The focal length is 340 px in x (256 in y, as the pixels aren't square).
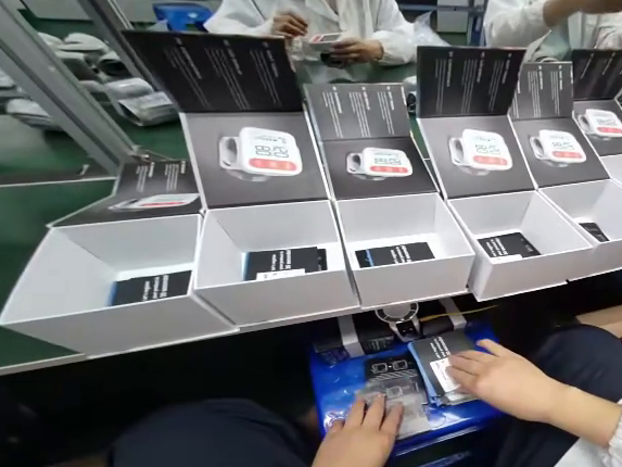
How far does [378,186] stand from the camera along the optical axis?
39.6 cm

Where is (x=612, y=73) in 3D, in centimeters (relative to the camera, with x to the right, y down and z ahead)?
(40.0, -30.9, 40.4)

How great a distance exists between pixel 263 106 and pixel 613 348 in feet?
1.775

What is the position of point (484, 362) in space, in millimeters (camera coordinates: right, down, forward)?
(179, 188, 321)

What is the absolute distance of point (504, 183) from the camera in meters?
0.358

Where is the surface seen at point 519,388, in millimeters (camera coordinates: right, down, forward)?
(197, 207, 273)

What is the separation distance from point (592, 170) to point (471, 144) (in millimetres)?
167

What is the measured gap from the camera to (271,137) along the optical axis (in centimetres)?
41.5

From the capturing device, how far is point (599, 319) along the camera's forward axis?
439 mm

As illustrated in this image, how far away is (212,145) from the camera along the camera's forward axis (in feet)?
1.370

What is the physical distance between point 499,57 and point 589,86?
0.213m

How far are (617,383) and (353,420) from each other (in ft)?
1.048

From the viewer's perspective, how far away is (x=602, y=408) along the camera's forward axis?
0.737 feet

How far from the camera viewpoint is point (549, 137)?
1.277 feet

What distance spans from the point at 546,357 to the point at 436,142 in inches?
15.12

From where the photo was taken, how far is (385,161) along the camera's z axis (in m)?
0.423

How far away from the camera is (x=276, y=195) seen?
1.306ft

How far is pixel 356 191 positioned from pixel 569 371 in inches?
14.80

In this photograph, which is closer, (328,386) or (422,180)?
(422,180)
